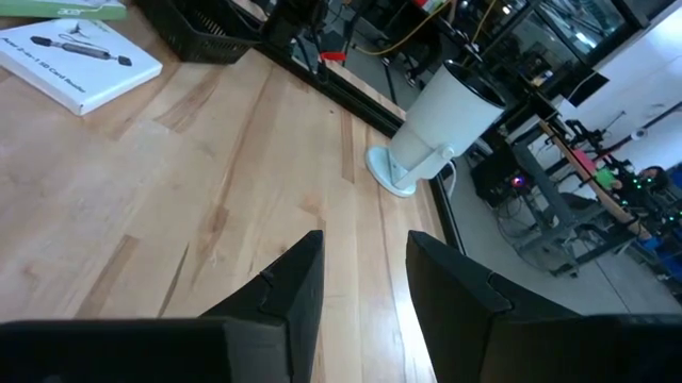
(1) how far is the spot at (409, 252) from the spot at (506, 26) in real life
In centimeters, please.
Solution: Estimated: 540.5 cm.
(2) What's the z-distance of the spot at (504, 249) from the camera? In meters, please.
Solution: 2.935 m from the camera.
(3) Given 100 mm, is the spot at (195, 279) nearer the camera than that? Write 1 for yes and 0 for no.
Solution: 0
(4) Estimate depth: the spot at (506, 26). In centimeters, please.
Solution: 454.4 cm.
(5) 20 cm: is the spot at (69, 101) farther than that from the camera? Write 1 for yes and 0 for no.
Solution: 1
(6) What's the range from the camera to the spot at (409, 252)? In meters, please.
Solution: About 0.104 m.
